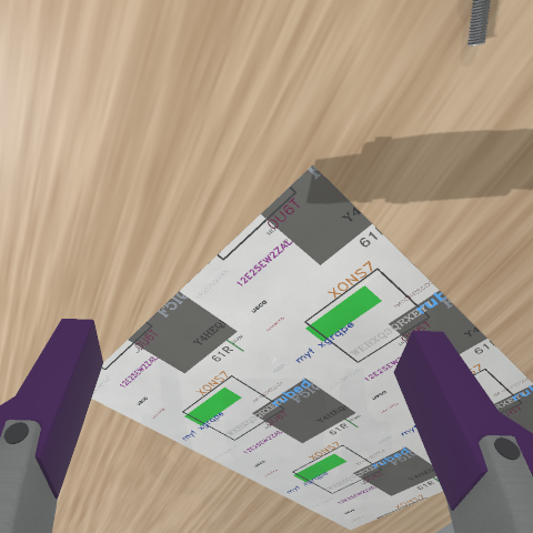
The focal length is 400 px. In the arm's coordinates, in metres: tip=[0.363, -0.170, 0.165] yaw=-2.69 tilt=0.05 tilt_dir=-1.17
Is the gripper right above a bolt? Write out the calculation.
Bolt: pixel (479, 22)
Going straight down, the gripper lands at: (242, 213)
Offset right in the picture ≈ 0.079 m
Offset up in the picture ≈ 0.083 m
Picture right, in the arm's axes = (cos(yaw), sin(yaw)) = (cos(-2.69), sin(-2.69)) = (-0.900, -0.436)
Picture up, in the arm's axes = (-sin(yaw), cos(yaw)) = (0.436, -0.900)
Move = offset right × picture right + offset up × picture up = 0.079 × (-0.900, -0.436) + 0.083 × (0.436, -0.900) = (-0.035, -0.109) m
New position = tip + move = (0.363, -0.170) + (-0.035, -0.109) = (0.328, -0.279) m
Distance to move = √((-0.035)² + (-0.109)²) = 0.114 m
Lined up (within 0.02 m)? 0.114 ≥ 0.02, so no
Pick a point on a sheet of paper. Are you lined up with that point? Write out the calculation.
Sheet of paper: pixel (308, 361)
Going straight down, the gripper lands at: (242, 213)
Offset right in the picture ≈ 0.047 m
Offset up in the picture ≈ -0.101 m
Picture right, in the arm's axes = (cos(yaw), sin(yaw)) = (cos(-2.69), sin(-2.69)) = (-0.900, -0.436)
Picture up, in the arm's axes = (-sin(yaw), cos(yaw)) = (0.436, -0.900)
Move = offset right × picture right + offset up × picture up = 0.047 × (-0.900, -0.436) + (-0.101) × (0.436, -0.900) = (-0.086, 0.070) m
New position = tip + move = (0.363, -0.170) + (-0.086, 0.070) = (0.277, -0.100) m
Distance to move = √((-0.086)² + 0.070²) = 0.111 m
Lined up (within 0.02 m)? 0.111 ≥ 0.02, so no
